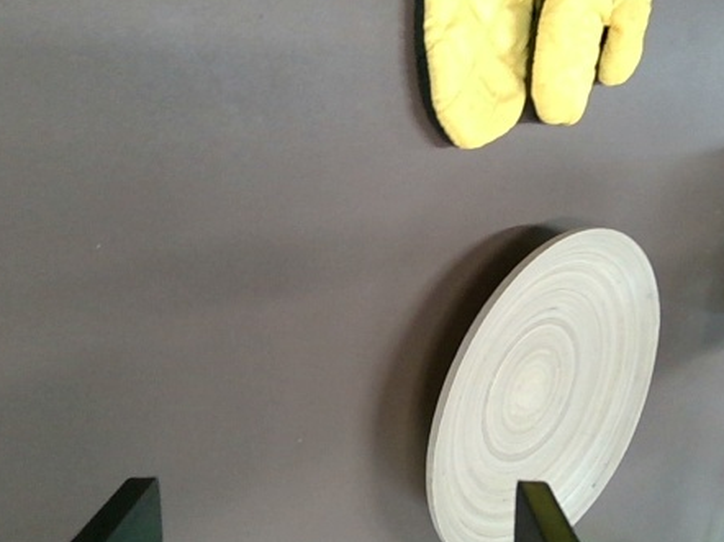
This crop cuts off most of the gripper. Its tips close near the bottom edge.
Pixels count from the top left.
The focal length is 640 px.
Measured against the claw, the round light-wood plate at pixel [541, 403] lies right.
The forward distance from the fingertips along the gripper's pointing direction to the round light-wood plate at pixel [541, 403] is 39 centimeters.
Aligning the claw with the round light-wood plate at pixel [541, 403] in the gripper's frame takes 15 centimeters to the right and 8 centimeters down.
